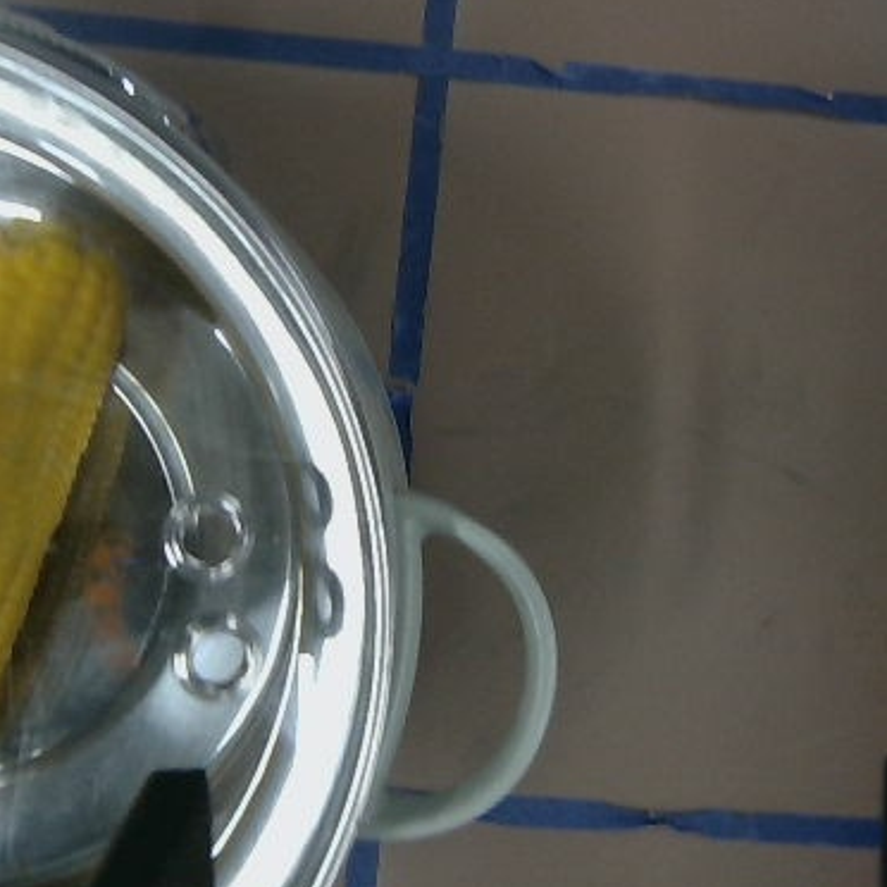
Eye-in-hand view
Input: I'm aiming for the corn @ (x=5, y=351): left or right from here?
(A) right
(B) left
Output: B
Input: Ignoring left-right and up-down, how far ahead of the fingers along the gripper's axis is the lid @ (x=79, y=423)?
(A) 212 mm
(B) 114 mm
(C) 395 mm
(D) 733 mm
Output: B
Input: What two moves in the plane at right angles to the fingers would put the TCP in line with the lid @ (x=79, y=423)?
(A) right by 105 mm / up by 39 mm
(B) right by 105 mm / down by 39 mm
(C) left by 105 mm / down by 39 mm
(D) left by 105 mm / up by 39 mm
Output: D
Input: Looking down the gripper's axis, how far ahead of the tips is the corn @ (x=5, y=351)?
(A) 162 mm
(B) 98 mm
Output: B
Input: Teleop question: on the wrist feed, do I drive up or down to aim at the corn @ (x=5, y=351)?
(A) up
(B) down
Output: A
